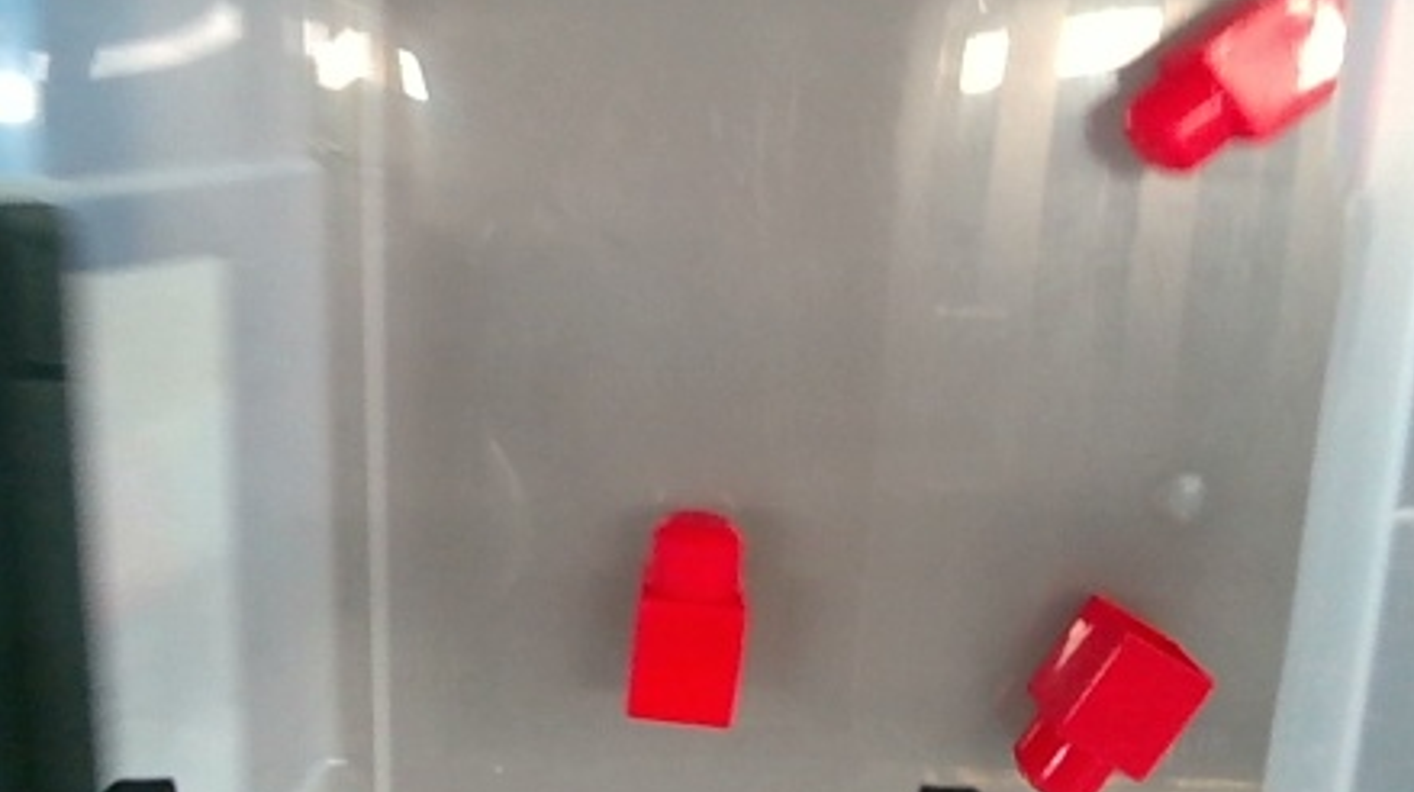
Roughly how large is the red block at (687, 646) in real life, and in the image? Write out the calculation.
True size ≈ 6.0 cm
Edge pixels: (679, 723), (703, 512)
Size in pixels = √((703 − 679)² + (723 − 512)²) = 212 px
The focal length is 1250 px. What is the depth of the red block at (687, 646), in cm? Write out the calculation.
Depth = focal length × true size / size in pixels = 1250 × 6.0 / 212 = 35.4 cm
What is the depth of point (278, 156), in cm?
34.1
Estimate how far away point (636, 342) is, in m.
0.37
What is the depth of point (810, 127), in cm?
35.8
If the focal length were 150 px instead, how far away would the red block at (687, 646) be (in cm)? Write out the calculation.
Depth = focal length × true size / size in pixels = 150 × 6.0 / 212 = 4.2 cm
